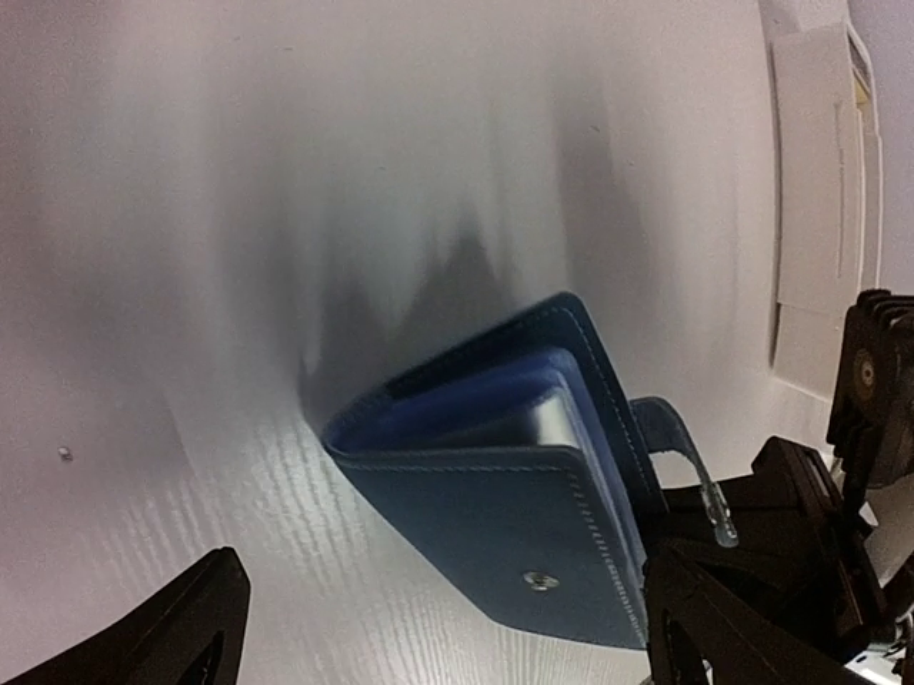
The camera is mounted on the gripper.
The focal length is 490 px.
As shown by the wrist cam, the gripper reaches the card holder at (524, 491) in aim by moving up.
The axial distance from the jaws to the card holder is 1.7 cm.
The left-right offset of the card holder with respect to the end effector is 1.8 cm to the right.
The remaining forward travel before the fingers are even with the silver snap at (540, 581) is 2.3 cm.
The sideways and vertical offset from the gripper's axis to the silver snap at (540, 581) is 2.8 cm to the right and 3.2 cm down.
